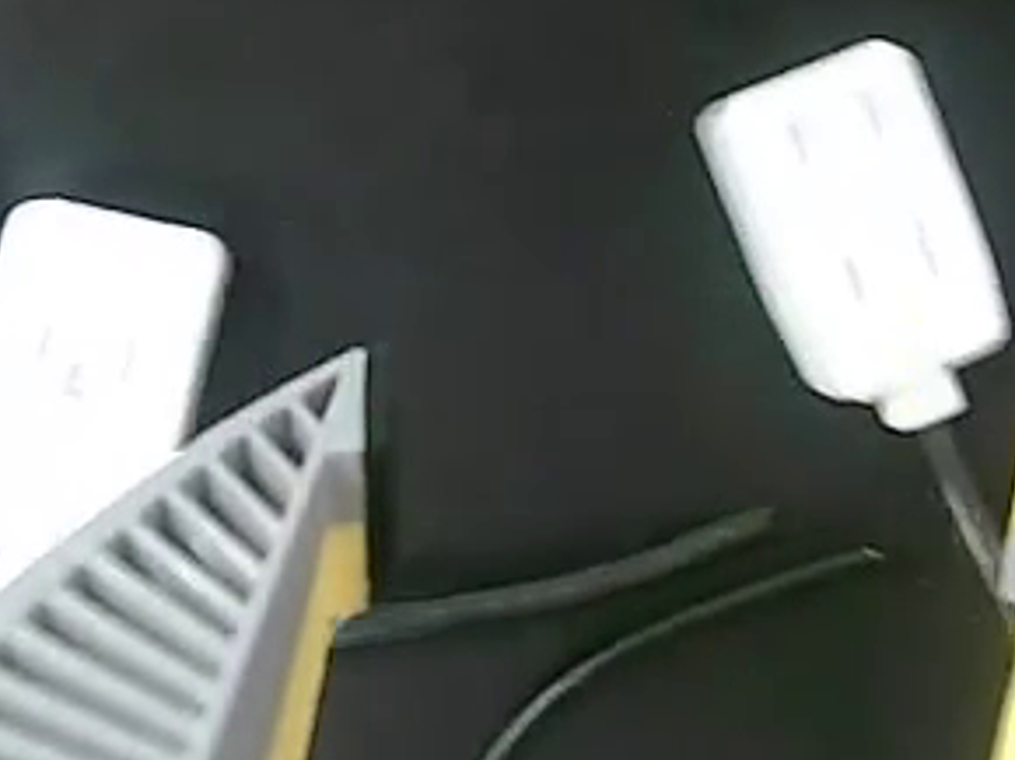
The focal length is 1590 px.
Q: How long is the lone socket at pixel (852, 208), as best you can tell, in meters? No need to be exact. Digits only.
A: 0.06
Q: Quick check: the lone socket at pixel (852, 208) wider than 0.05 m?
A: No.
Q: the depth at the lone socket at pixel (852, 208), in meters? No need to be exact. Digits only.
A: 0.24
